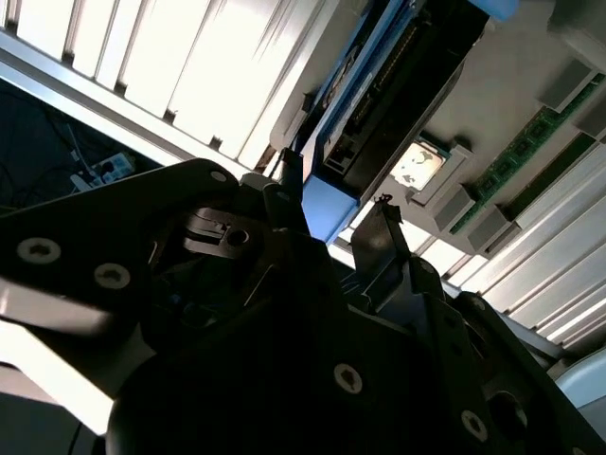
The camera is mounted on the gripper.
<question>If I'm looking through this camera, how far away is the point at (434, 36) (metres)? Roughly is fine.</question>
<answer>about 0.11 metres</answer>
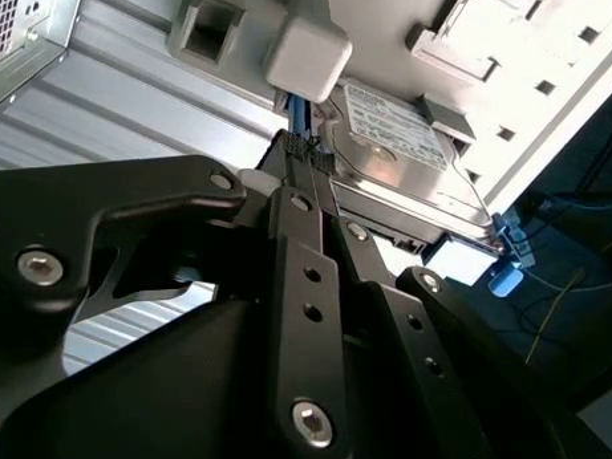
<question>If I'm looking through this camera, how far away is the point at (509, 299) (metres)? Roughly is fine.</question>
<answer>about 1.55 metres</answer>
